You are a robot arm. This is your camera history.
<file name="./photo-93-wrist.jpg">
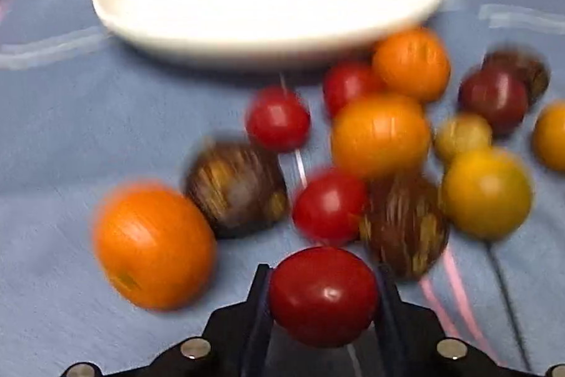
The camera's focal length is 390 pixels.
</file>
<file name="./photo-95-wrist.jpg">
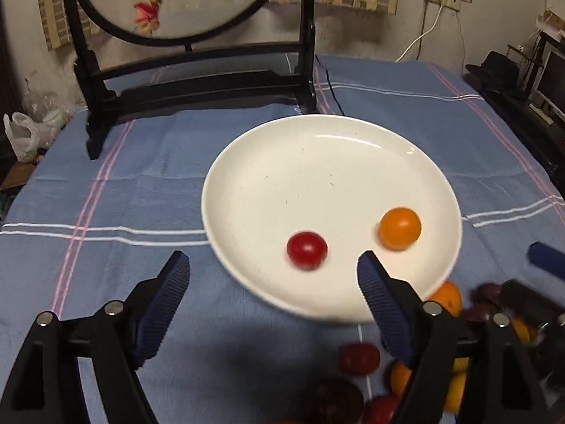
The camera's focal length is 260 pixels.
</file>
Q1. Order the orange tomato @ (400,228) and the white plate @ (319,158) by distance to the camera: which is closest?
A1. the orange tomato

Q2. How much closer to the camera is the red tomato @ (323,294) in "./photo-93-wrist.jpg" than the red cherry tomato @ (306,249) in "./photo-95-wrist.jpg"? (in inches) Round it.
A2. 4 inches

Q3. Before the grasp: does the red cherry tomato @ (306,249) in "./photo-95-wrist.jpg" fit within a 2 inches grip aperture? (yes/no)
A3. yes

